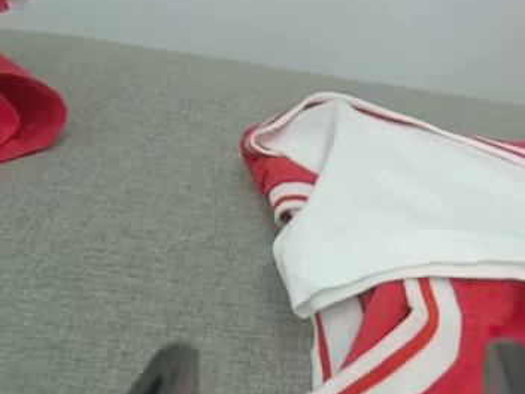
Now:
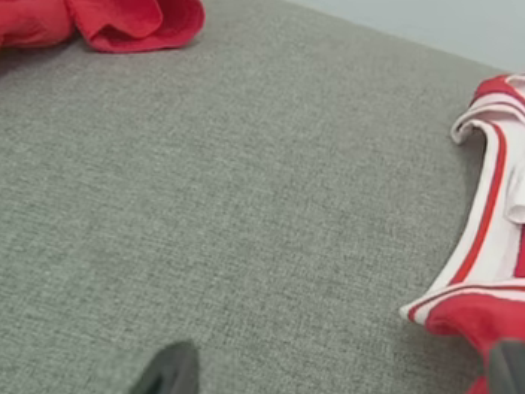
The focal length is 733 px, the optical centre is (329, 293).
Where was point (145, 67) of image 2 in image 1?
[6, 184]
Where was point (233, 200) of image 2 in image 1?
[119, 347]
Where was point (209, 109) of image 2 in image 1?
[84, 226]
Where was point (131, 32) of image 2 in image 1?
out of view
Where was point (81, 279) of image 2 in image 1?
out of view
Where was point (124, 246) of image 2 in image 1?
out of view
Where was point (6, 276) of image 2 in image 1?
out of view
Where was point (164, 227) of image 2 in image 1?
out of view
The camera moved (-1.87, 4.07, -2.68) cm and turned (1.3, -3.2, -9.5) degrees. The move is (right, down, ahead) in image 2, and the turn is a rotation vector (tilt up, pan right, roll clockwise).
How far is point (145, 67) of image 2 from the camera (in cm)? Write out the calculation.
In image 1: (6, 184)
Lens distortion: small
Without the rotation = (6, 184) rotated by (-1.3, 3.2, 9.5) degrees = (75, 156)
Parallax in y = 156 - 67 = 89 px
Pixels from centre = 156 - 293 = -137 px
Depth = (focal length × move down - pixels from centre × move ahead) / parallax = (733 × 4.07 - (-137) × (-2.68)) / 89 = (2983.31 - 367.16) / 89 = 2616.15 / 89 = 29.4 cm
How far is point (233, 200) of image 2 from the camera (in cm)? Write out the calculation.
In image 1: (119, 347)
Lens distortion: small
Without the rotation = (119, 347) rotated by (-1.3, 3.2, 9.5) degrees = (155, 331)
Parallax in y = 331 - 200 = 131 px
Pixels from centre = 331 - 293 = 38 px
Depth = (focal length × move down - pixels from centre × move ahead) / parallax = (733 × 4.07 - 38 × (-2.68)) / 131 = (2983.31 - (-101.84)) / 131 = 3085.15 / 131 = 23.6 cm
